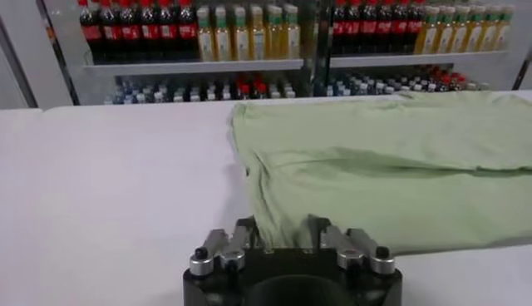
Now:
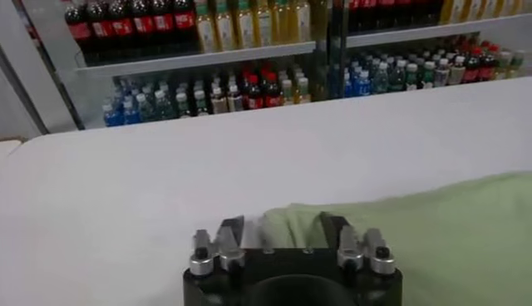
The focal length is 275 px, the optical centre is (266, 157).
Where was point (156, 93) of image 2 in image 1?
[155, 94]
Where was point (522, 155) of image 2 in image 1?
[432, 141]
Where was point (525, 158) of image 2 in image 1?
[433, 143]
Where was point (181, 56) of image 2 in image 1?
[181, 63]
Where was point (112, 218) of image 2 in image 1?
[118, 160]
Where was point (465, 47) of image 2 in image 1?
[438, 77]
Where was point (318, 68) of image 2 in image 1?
[305, 84]
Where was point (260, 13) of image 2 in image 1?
[255, 31]
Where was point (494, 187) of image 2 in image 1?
[403, 157]
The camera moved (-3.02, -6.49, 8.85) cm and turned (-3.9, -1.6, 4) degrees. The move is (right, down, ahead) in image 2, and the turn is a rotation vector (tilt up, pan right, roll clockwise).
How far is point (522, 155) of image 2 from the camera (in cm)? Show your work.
Same point in image 1: (432, 141)
Lens distortion: small
Without the rotation = (432, 141) rotated by (3.9, 1.6, -4) degrees = (442, 110)
Shift in x = 442 − 522 = -80 px
Pixels from centre = 442 − 266 = 176 px
Depth = (focal length × move right − pixels from centre × move ahead) ÷ shift = (275 × (-3.02) − 176 × 8.85) ÷ (-80) = (-830.5 − 1557.6) ÷ (-80) = -2388.1 ÷ (-80) = 29.9 cm
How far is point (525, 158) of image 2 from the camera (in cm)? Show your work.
Same point in image 1: (433, 143)
Lens distortion: small
Without the rotation = (433, 143) rotated by (3.9, 1.6, -4) degrees = (443, 112)
Shift in x = 443 − 525 = -82 px
Pixels from centre = 443 − 266 = 177 px
Depth = (focal length × move right − pixels from centre × move ahead) ÷ shift = (275 × (-3.02) − 177 × 8.85) ÷ (-82) = (-830.5 − 1566.45) ÷ (-82) = -2396.95 ÷ (-82) = 29.2 cm
